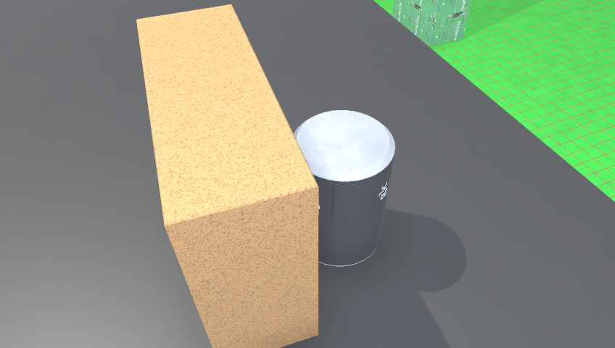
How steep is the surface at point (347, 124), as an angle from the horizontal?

0 deg

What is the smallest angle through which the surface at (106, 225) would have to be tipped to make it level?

0 deg

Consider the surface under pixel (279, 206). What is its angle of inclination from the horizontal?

90 deg

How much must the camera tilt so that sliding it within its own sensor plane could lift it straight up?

46 deg

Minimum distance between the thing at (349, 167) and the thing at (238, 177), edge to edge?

10 mm

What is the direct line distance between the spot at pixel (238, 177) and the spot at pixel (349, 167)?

100 mm

